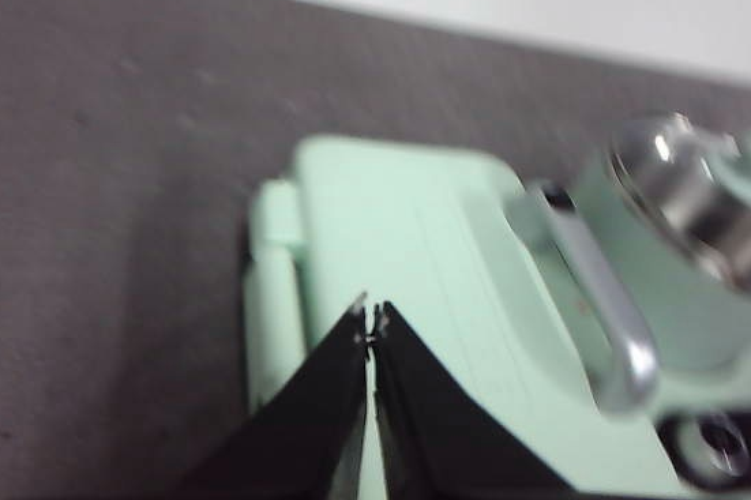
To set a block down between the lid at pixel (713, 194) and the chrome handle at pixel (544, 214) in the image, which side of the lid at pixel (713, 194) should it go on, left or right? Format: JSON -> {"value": "left"}
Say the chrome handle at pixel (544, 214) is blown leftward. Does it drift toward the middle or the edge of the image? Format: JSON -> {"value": "the middle"}
